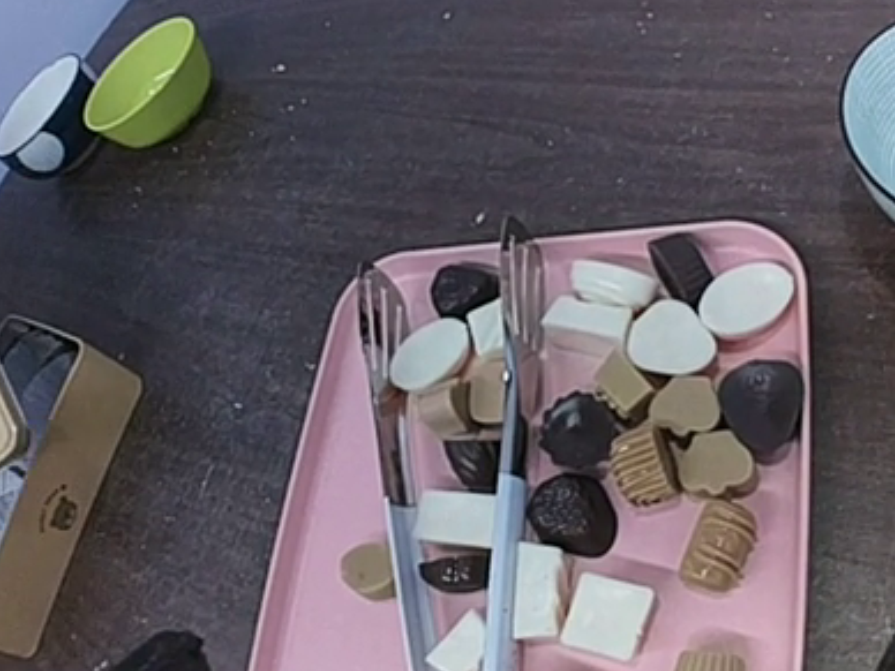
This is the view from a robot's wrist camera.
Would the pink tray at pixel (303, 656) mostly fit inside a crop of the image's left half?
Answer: Yes.
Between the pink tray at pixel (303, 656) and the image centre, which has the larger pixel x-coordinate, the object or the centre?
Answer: The centre.
